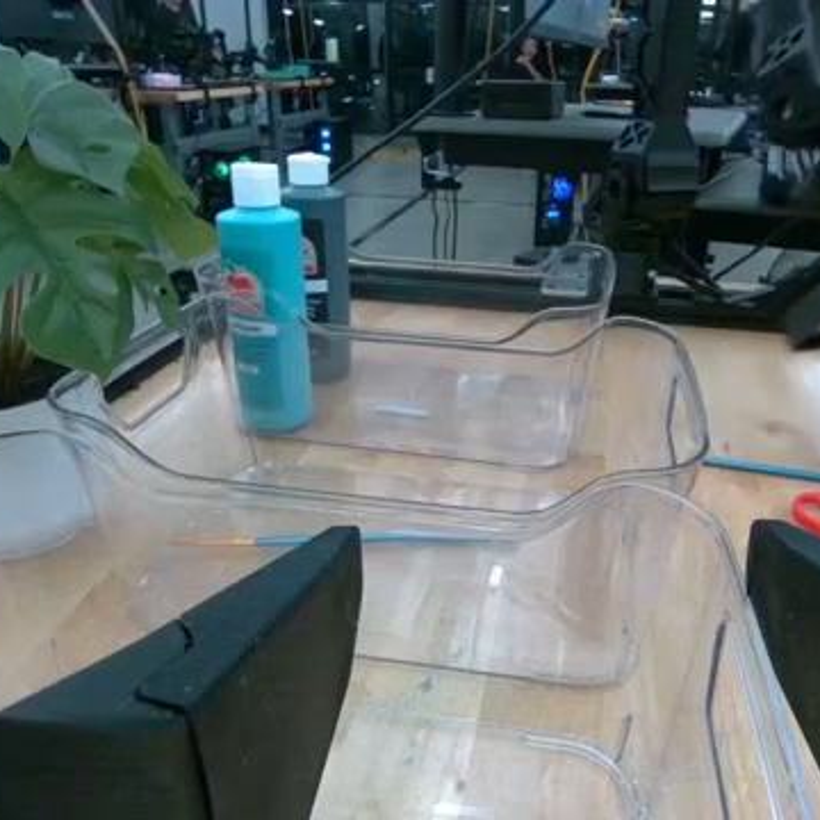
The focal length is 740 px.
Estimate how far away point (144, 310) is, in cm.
33.3
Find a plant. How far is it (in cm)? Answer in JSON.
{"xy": [3, 249], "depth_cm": 25.7}
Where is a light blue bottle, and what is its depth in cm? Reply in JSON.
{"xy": [260, 238], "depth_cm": 43.2}
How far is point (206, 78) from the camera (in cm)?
476.4
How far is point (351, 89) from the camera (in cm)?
495.9
